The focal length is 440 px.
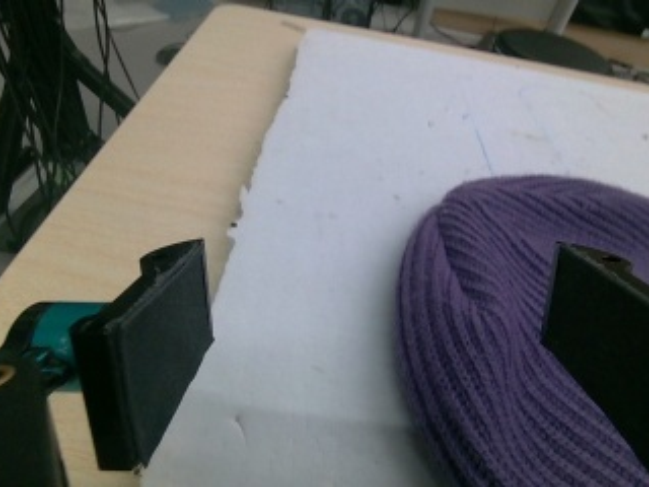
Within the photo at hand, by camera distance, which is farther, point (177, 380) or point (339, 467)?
point (339, 467)

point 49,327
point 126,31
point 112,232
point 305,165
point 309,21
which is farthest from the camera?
point 126,31

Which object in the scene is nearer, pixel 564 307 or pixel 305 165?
pixel 564 307

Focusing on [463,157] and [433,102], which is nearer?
[463,157]

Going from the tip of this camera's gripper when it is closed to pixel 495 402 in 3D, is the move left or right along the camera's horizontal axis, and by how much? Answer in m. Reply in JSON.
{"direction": "right", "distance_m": 0.038}

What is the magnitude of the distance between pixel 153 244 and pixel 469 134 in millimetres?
211

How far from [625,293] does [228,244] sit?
0.17 m

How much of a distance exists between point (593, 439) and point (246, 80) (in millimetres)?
313

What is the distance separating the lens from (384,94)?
0.32 m

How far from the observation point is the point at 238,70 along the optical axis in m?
0.35

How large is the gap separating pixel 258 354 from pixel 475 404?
7.5 centimetres

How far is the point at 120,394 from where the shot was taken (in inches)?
2.60

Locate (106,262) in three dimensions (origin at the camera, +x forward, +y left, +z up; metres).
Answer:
(0.200, 0.098, -0.009)

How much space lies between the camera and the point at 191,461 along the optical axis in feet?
0.43

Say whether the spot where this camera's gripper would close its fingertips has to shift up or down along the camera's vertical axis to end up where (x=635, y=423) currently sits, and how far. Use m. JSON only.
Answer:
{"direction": "down", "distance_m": 0.024}

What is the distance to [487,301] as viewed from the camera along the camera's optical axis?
0.15 meters

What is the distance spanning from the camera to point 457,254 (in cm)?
17.0

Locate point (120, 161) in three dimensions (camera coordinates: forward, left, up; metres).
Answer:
(0.252, 0.116, 0.047)

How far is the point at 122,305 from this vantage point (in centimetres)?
7.1

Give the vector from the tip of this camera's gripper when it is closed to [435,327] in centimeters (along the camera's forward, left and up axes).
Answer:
(3.0, -2.4, -2.0)

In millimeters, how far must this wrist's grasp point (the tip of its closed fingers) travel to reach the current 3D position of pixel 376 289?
76

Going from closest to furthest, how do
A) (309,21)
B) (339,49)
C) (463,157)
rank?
(463,157) < (339,49) < (309,21)

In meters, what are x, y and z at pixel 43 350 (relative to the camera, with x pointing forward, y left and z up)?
(0.072, 0.045, -0.017)

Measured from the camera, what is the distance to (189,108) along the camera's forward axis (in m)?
0.30

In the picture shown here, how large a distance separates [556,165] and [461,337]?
0.20 meters

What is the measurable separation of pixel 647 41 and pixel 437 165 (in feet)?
9.59

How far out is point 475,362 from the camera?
133 mm
